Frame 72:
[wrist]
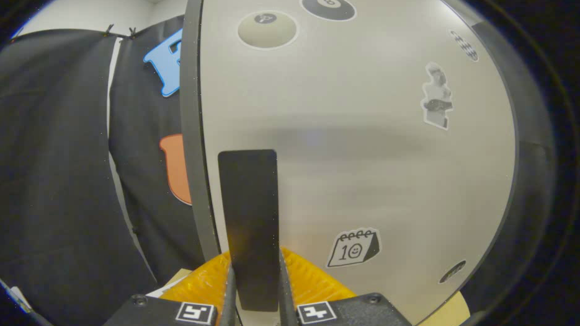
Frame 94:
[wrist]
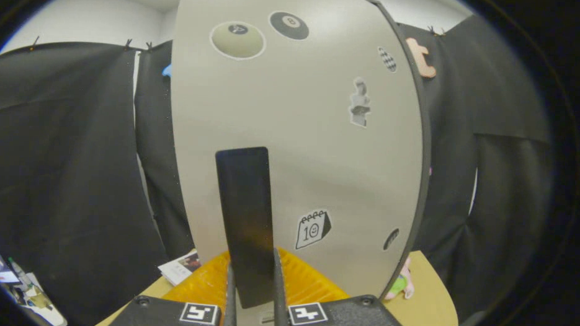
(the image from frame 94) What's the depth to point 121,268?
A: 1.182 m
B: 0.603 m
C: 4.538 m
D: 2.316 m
B
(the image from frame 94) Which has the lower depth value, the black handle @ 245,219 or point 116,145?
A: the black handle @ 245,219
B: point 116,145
A
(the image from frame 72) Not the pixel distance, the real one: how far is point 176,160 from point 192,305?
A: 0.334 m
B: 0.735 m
B
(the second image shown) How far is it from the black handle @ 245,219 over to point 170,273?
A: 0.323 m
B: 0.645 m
B
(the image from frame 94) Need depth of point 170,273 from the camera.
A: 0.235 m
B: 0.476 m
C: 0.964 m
B
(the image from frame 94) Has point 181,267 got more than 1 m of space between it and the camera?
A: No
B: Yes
A
